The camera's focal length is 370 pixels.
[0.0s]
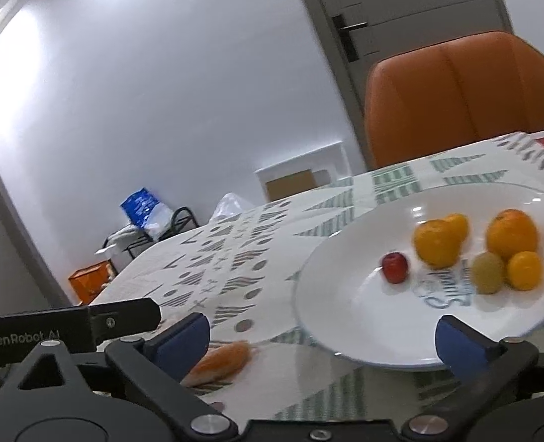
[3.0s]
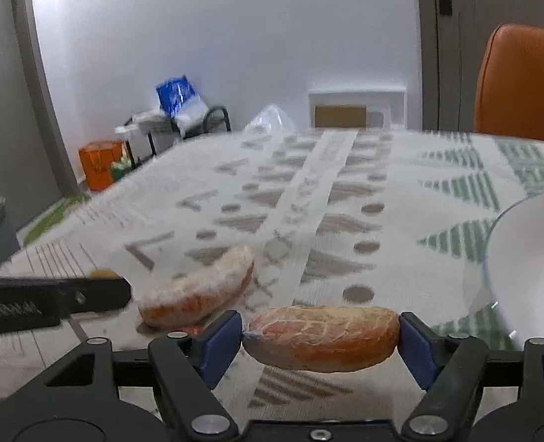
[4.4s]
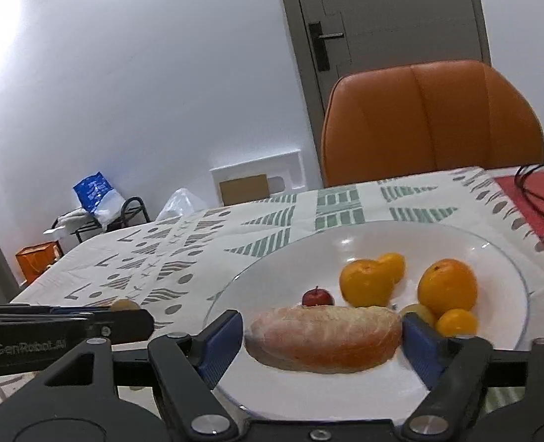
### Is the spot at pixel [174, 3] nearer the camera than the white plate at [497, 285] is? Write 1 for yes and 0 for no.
0

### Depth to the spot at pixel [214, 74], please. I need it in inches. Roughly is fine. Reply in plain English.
Looks like 65 inches.

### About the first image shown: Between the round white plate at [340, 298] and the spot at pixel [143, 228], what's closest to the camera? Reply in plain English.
Looks like the round white plate at [340, 298].

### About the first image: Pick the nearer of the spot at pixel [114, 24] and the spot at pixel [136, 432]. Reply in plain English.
The spot at pixel [136, 432], it seems.

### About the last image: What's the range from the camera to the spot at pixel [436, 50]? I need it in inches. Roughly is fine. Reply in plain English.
55 inches from the camera.

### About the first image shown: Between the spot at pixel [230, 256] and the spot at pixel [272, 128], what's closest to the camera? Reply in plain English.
Should be the spot at pixel [230, 256].

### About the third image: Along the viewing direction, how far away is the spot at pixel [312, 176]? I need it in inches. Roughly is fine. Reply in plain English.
I'd estimate 69 inches.

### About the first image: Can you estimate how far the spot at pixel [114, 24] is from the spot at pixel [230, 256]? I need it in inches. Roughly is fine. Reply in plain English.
My estimate is 74 inches.

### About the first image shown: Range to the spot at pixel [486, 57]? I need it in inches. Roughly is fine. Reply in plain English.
25 inches or so.

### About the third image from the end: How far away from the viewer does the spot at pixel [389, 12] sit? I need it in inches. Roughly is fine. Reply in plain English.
About 55 inches.

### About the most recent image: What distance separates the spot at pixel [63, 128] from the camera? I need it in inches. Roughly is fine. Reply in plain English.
Close to 75 inches.

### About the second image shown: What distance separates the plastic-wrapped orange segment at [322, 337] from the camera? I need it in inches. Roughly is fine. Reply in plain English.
Roughly 5 inches.

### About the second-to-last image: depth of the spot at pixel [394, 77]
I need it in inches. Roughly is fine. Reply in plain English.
Around 58 inches.

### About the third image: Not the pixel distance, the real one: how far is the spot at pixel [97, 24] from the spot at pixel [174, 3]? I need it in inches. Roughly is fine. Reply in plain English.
My estimate is 19 inches.

